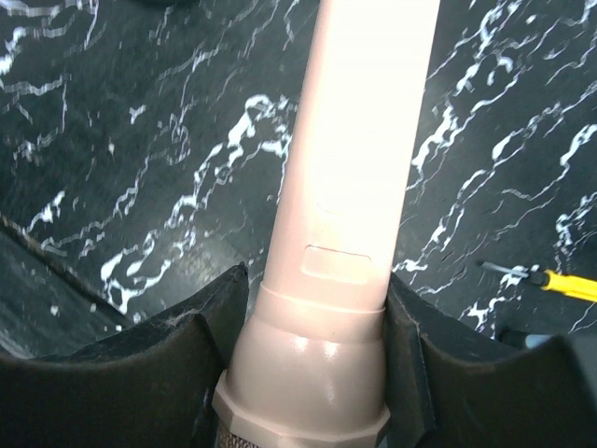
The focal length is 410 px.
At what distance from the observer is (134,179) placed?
344 mm

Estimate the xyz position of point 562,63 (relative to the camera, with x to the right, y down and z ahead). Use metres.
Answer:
(0.252, -0.154, 0.366)

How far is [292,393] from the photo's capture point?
0.313ft

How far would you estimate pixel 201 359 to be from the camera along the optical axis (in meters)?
0.093

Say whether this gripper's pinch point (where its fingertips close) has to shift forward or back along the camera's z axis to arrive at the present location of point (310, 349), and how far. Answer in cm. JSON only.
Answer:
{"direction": "back", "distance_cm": 5.2}

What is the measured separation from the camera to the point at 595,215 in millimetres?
381

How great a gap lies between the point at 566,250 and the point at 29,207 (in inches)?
19.12

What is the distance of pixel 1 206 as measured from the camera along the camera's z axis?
13.25 inches

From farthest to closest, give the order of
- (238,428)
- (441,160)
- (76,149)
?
(441,160)
(76,149)
(238,428)

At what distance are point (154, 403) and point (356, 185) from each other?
0.063 metres

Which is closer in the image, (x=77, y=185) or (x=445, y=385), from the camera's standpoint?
(x=445, y=385)

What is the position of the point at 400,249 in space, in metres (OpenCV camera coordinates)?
(0.095, 0.024, 0.367)

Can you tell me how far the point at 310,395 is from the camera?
9.5 cm

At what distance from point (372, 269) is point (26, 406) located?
7.4 centimetres

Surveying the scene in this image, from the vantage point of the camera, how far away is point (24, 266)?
1.128 feet

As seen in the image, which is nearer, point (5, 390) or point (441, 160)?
point (5, 390)

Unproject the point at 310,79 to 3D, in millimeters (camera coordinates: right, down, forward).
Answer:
(3, -37, 104)

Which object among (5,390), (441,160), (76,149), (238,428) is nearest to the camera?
(5,390)

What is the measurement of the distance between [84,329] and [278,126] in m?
0.236

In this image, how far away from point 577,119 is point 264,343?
412 millimetres

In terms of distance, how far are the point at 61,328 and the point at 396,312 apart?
340 mm

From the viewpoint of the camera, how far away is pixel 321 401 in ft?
0.310

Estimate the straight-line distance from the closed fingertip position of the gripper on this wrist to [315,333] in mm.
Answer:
51

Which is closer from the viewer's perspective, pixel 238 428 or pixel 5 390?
pixel 5 390

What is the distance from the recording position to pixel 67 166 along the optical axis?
1.112 ft

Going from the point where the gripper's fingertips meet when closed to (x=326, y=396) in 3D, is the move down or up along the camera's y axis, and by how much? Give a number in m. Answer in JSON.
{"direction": "down", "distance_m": 0.022}

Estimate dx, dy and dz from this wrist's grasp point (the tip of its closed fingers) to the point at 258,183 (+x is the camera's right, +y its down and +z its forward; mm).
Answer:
(-37, -54, 203)
